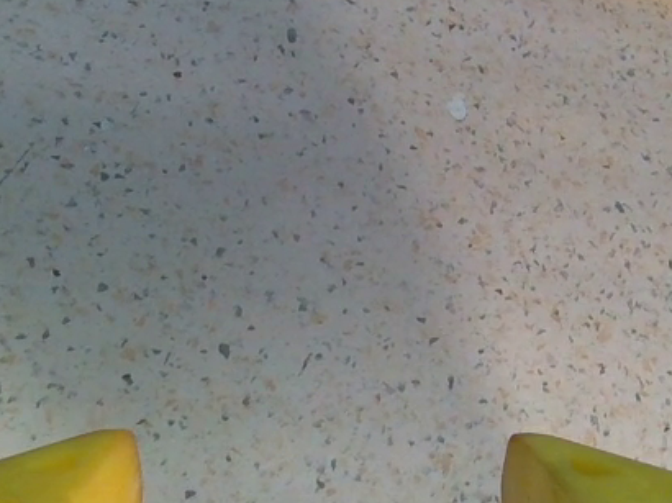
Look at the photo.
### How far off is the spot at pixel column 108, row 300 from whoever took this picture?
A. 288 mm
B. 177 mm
B.

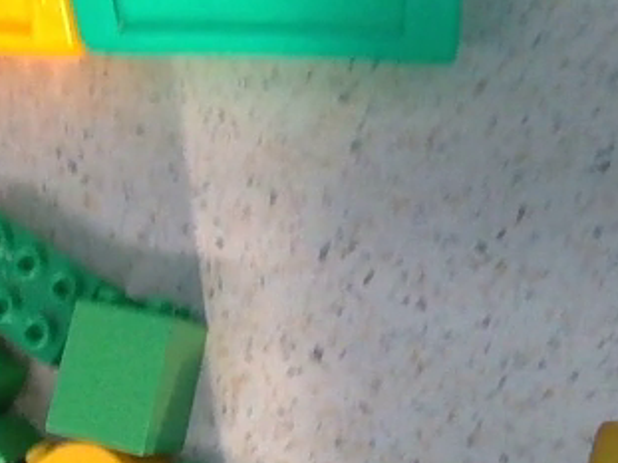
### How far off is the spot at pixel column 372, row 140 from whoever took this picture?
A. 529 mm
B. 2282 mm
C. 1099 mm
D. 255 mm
D.

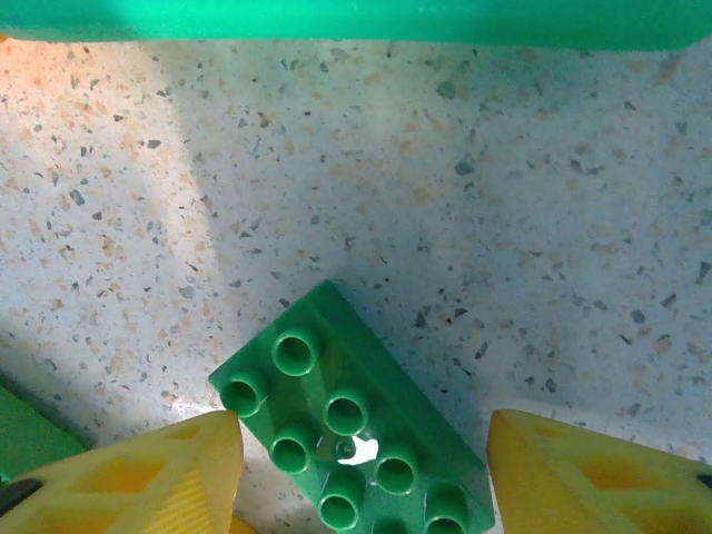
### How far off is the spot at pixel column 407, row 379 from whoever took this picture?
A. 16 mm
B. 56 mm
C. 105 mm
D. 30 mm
C.

